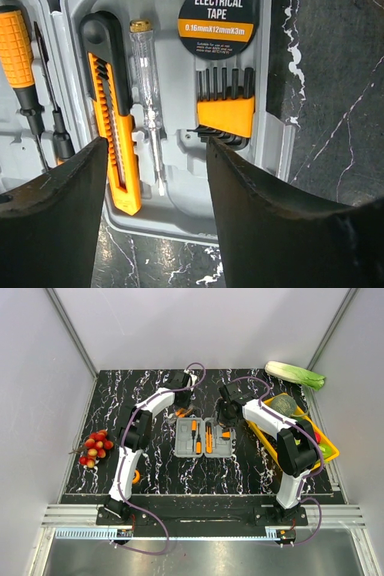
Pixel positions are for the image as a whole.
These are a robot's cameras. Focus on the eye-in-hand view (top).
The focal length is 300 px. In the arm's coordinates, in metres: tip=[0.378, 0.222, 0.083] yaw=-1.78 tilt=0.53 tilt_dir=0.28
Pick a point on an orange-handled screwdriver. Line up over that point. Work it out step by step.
Orange-handled screwdriver: pixel (13, 51)
Going straight down, the gripper lands at: (181, 106)
Error right in the picture ≈ -0.115 m
Error up in the picture ≈ 0.033 m
Picture right, in the arm's axes = (cos(yaw), sin(yaw)) = (cos(-1.78), sin(-1.78)) = (-0.208, -0.978)
Picture up, in the arm's axes = (-sin(yaw), cos(yaw)) = (0.978, -0.208)
Move = error right × picture right + error up × picture up = -0.115 × (-0.208, -0.978) + 0.033 × (0.978, -0.208) = (0.056, 0.106) m
Goal = tip + move = (0.378, 0.222) + (0.056, 0.106) = (0.434, 0.328) m
Length of the move = √(0.056² + 0.106²) = 0.120 m
Lined up before moving (within 0.02 m)? 0.120 ≥ 0.02, so no
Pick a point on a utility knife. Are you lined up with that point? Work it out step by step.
Utility knife: pixel (110, 128)
Going straight down, the gripper lands at: (181, 106)
Error right in the picture ≈ -0.053 m
Error up in the picture ≈ -0.024 m
Picture right, in the arm's axes = (cos(yaw), sin(yaw)) = (cos(-1.78), sin(-1.78)) = (-0.208, -0.978)
Picture up, in the arm's axes = (-sin(yaw), cos(yaw)) = (0.978, -0.208)
Move = error right × picture right + error up × picture up = -0.053 × (-0.208, -0.978) + (-0.024) × (0.978, -0.208) = (-0.012, 0.057) m
Goal = tip + move = (0.378, 0.222) + (-0.012, 0.057) = (0.366, 0.279) m
Length of the move = √((-0.012)² + 0.057²) = 0.058 m
Lined up (within 0.02 m)? 0.058 ≥ 0.02, so no
